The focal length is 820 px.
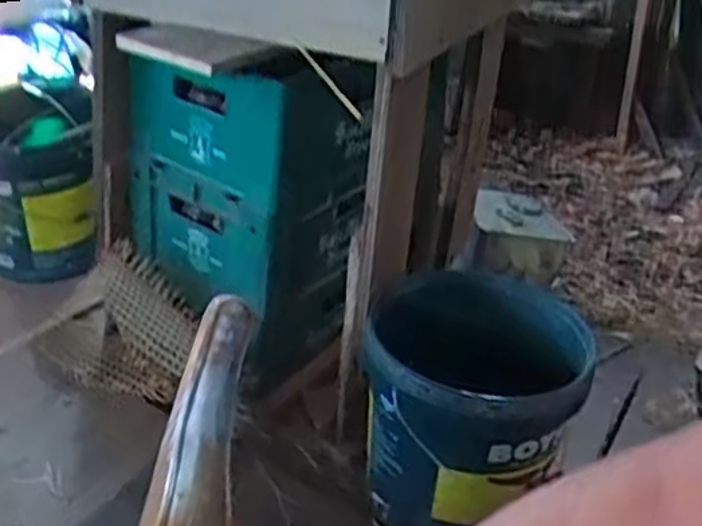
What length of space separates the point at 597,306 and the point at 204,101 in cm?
118.2

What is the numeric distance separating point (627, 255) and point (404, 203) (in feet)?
3.898

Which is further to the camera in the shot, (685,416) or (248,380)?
(685,416)

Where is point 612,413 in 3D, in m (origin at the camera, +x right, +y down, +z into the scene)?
(0.467, 0.270, 1.482)

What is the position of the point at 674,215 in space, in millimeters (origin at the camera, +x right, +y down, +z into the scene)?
(913, -135, 2360)

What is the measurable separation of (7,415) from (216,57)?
0.678m

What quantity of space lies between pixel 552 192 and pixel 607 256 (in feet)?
1.553

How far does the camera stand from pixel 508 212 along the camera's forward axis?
1828 millimetres

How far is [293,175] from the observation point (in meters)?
1.234

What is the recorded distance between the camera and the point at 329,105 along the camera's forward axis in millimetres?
1177

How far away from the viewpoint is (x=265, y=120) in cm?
116.7

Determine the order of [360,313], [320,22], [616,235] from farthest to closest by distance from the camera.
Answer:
[616,235]
[360,313]
[320,22]

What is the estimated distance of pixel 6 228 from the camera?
1.567 metres

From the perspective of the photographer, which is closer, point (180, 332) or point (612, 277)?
point (180, 332)

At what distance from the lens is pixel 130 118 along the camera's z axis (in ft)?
4.189

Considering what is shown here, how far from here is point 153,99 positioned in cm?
123.4

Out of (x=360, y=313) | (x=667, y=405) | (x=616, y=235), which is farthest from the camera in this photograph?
(x=616, y=235)

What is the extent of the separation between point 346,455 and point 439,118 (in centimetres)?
86.8

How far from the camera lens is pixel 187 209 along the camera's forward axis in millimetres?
1312

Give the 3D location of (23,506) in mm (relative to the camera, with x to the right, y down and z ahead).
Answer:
(-473, 352, 1157)

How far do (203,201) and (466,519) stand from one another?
61.5 cm

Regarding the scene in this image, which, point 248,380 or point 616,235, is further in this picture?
point 616,235

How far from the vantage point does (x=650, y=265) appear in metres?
2.173
